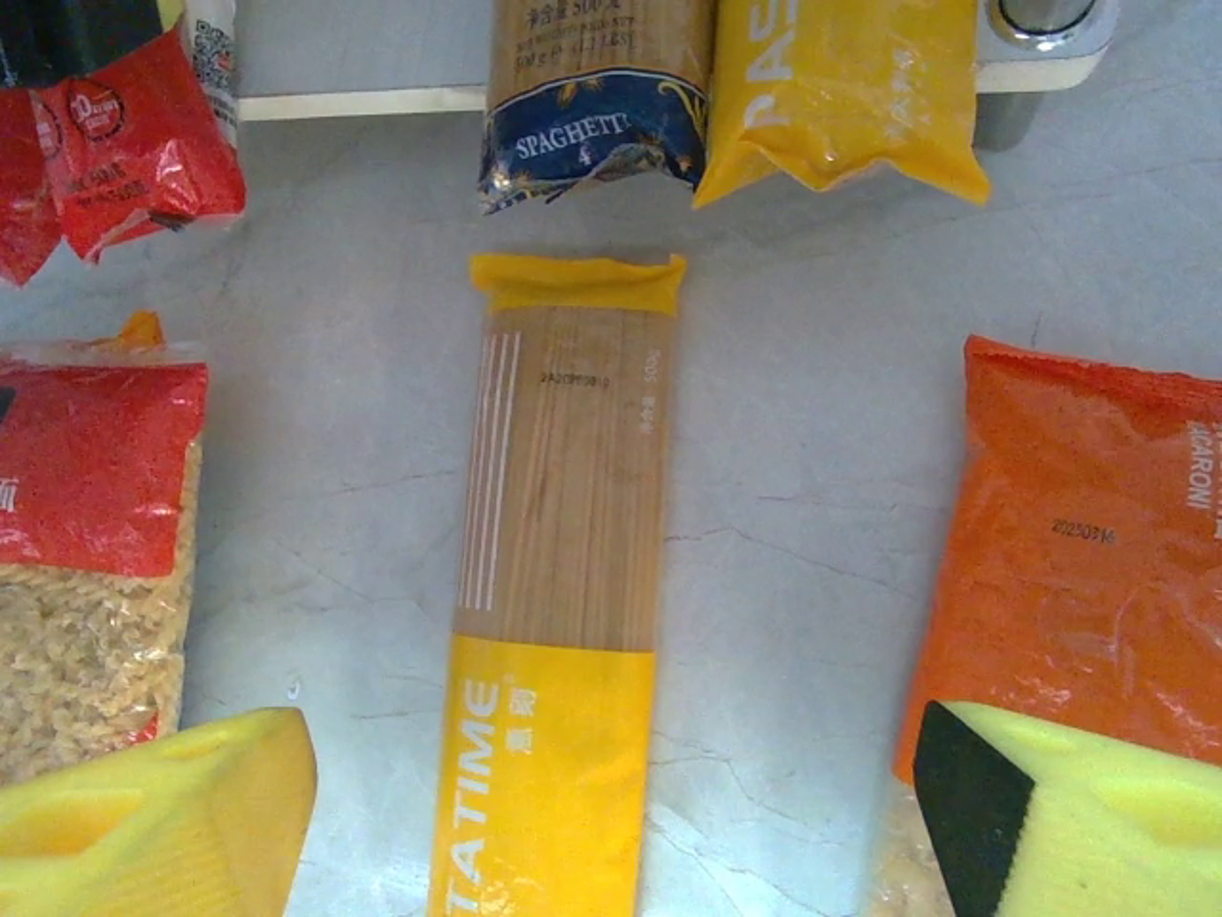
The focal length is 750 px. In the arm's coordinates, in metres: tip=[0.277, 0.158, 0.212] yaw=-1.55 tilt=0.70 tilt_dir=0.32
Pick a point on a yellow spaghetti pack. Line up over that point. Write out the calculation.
Yellow spaghetti pack: pixel (556, 631)
Where the gripper would land: (741, 657)
Error right in the picture ≈ -0.065 m
Error up in the picture ≈ 0.010 m
Picture right, in the arm's axes = (cos(yaw), sin(yaw)) = (cos(-1.55), sin(-1.55)) = (0.021, -1.000)
Picture up, in the arm's axes = (-sin(yaw), cos(yaw)) = (1.000, 0.021)
Move = error right × picture right + error up × picture up = -0.065 × (0.021, -1.000) + 0.010 × (1.000, 0.021) = (0.009, 0.065) m
Target = tip + move = (0.277, 0.158) + (0.009, 0.065) = (0.286, 0.223) m
Distance to move = √(0.009² + 0.065²) = 0.066 m
Lined up before moving (within 0.02 m)? 0.066 ≥ 0.02, so no
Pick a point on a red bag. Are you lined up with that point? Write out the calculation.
Red bag: pixel (96, 478)
Where the gripper would land: (741, 657)
Error right in the picture ≈ -0.240 m
Error up in the picture ≈ 0.069 m
Picture right, in the arm's axes = (cos(yaw), sin(yaw)) = (cos(-1.55), sin(-1.55)) = (0.021, -1.000)
Picture up, in the arm's axes = (-sin(yaw), cos(yaw)) = (1.000, 0.021)
Move = error right × picture right + error up × picture up = -0.240 × (0.021, -1.000) + 0.069 × (1.000, 0.021) = (0.064, 0.241) m
Target = tip + move = (0.277, 0.158) + (0.064, 0.241) = (0.341, 0.399) m
Distance to move = √(0.064² + 0.241²) = 0.249 m
Lined up (within 0.02 m)? 0.249 ≥ 0.02, so no
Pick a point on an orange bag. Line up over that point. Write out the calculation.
Orange bag: pixel (1089, 535)
Where the gripper would land: (741, 657)
Error right in the picture ≈ 0.107 m
Error up in the picture ≈ 0.037 m
Picture right, in the arm's axes = (cos(yaw), sin(yaw)) = (cos(-1.55), sin(-1.55)) = (0.021, -1.000)
Picture up, in the arm's axes = (-sin(yaw), cos(yaw)) = (1.000, 0.021)
Move = error right × picture right + error up × picture up = 0.107 × (0.021, -1.000) + 0.037 × (1.000, 0.021) = (0.039, -0.106) m
Target = tip + move = (0.277, 0.158) + (0.039, -0.106) = (0.316, 0.052) m
Distance to move = √(0.039² + (-0.106)²) = 0.113 m
Lined up before moving (within 0.02 m)? 0.113 ≥ 0.02, so no
